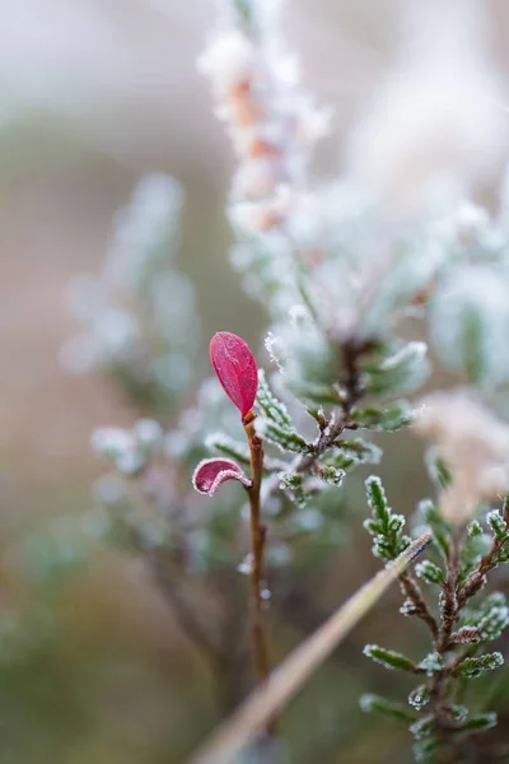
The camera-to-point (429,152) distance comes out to 5 inches.
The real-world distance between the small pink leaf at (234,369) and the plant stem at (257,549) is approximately 1 inch.
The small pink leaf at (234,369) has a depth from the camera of 6 inches.
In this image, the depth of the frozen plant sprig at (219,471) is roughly 6 inches.
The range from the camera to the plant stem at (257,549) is 6 inches.
